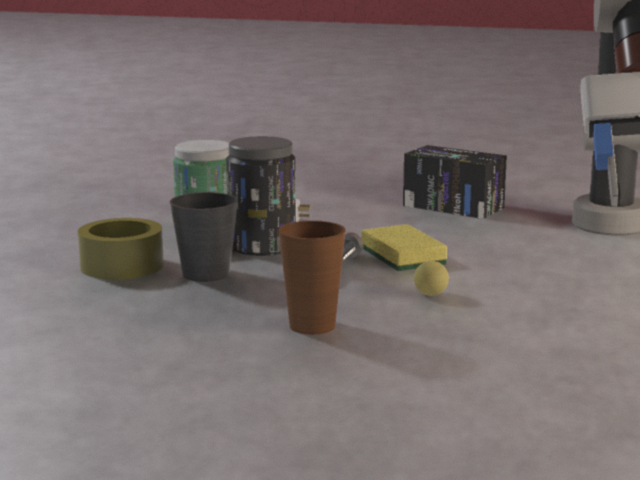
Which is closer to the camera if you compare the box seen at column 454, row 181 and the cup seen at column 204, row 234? Of the cup seen at column 204, row 234 and the box seen at column 454, row 181, the one nearer the lens is the cup.
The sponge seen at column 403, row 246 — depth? The distance between the lens and the sponge seen at column 403, row 246 is 1.39 metres.
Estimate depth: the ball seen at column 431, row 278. The ball seen at column 431, row 278 is at a depth of 1.27 metres.
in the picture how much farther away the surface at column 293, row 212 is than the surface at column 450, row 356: The additional distance from the camera to the surface at column 293, row 212, beyond the surface at column 450, row 356, is 0.32 metres.
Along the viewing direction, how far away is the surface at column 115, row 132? The photo places the surface at column 115, row 132 at a depth of 2.19 metres.
